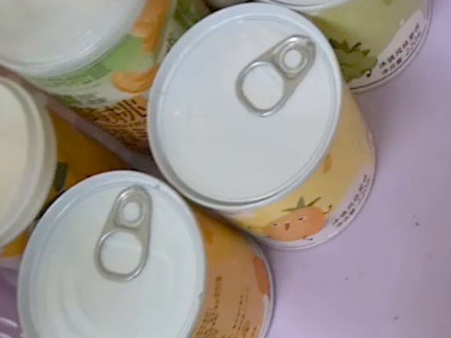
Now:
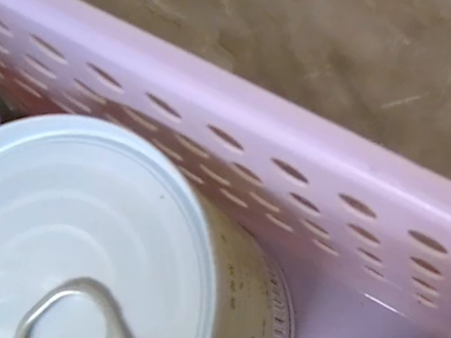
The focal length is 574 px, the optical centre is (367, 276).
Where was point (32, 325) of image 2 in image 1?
out of view
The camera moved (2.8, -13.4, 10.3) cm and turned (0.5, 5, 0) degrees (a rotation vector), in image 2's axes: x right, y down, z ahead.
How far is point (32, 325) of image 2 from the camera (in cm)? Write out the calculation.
In image 1: out of view, so can't triangulate
Estimated depth: about 11.7 cm
